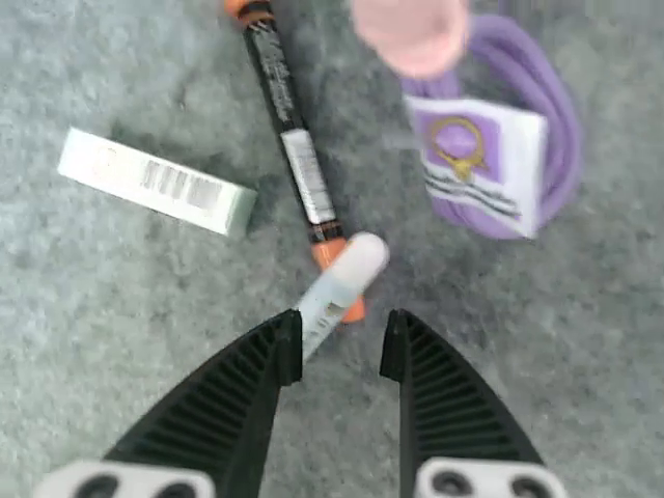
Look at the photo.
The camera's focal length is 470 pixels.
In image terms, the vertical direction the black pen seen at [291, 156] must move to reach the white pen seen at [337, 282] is down.
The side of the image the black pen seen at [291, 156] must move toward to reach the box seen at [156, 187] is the left.
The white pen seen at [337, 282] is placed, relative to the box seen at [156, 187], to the right in this shot.
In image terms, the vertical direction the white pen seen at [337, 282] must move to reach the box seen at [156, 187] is up.
